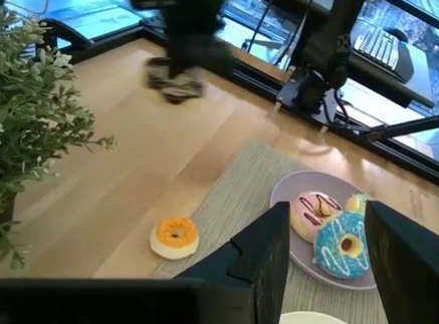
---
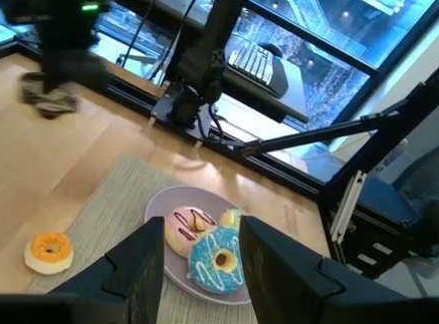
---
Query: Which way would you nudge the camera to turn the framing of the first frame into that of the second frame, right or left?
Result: Right.
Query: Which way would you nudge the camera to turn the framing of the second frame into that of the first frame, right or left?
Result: Left.
